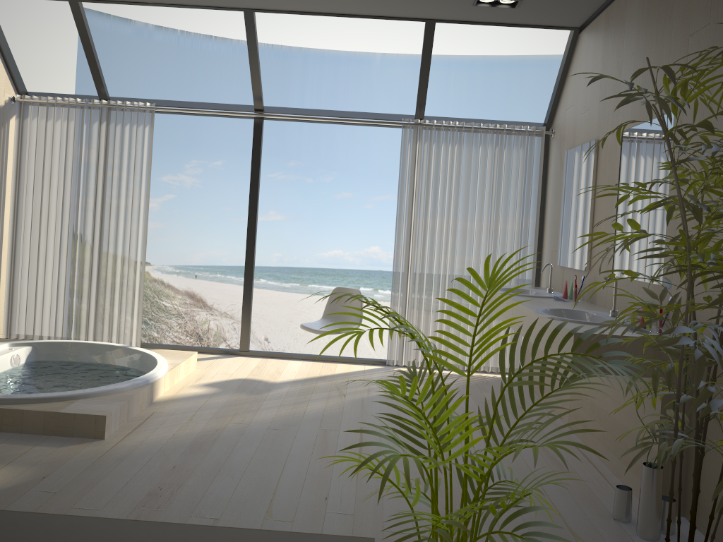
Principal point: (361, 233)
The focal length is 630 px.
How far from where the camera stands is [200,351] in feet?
17.6

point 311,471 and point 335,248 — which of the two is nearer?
point 311,471

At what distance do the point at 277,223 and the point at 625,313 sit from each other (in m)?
12.6

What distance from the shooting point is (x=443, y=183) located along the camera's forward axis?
5227mm

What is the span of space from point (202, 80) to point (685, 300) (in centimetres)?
1383

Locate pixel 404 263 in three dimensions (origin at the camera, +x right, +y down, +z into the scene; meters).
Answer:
(0.36, 0.25, 5.27)

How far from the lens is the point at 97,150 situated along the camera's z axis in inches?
210

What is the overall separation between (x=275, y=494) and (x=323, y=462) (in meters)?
0.43

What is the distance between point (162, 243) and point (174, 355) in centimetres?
1061

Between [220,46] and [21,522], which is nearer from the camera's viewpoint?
[21,522]

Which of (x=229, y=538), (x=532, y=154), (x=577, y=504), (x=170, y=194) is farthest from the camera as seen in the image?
(x=170, y=194)

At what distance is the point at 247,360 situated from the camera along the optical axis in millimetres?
5223

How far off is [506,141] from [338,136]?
1066 centimetres

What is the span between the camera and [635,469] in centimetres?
294

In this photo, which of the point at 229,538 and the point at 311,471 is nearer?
the point at 229,538

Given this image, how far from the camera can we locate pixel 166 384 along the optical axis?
13.6 feet

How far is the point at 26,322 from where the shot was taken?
5.30 metres

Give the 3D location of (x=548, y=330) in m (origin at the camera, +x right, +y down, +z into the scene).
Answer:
(0.93, 0.49, 3.13)

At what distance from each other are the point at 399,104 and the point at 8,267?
37.8 feet

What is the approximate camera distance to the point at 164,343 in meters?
14.9

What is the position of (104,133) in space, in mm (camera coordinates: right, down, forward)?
(-2186, -854, 5309)

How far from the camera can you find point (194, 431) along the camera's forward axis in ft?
11.2

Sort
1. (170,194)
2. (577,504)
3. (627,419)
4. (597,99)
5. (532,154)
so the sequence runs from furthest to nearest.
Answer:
(170,194) > (532,154) > (597,99) > (627,419) > (577,504)
